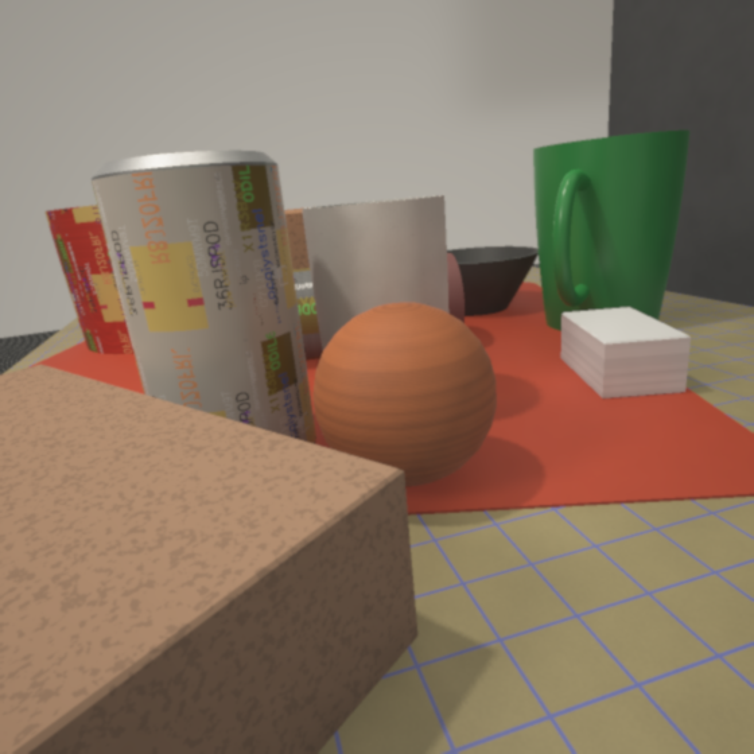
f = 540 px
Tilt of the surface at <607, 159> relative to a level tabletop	89°
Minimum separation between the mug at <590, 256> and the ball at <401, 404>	137 millimeters
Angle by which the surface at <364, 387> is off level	63°
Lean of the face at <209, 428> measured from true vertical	90°
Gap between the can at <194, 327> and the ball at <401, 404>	12 millimeters
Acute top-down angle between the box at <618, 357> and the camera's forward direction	3°
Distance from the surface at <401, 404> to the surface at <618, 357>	139 millimeters
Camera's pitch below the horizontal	19°
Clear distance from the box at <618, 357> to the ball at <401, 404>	79 millimeters
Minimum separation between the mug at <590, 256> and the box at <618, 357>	20 millimeters
